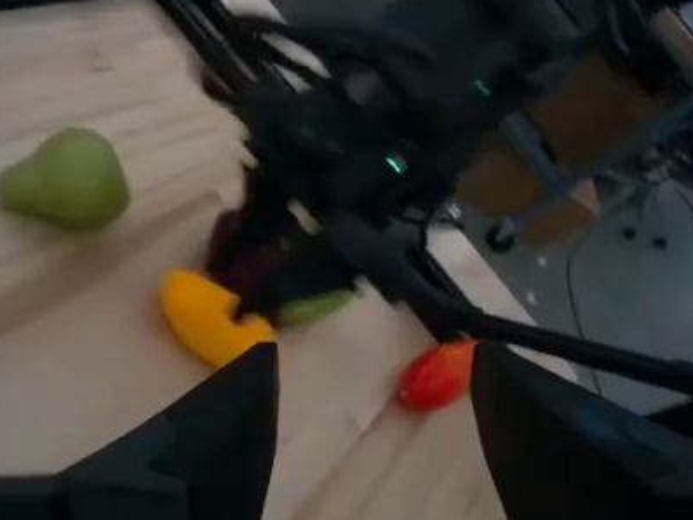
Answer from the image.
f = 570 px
1. Left or right: which way must the jaws travel to line up with the pear at (65,186)? Reply in plain English.
I'd say left.
2. Still short of the pear at (65,186) after the jaws advance 100 mm straight ahead? Reply YES or NO.
YES.
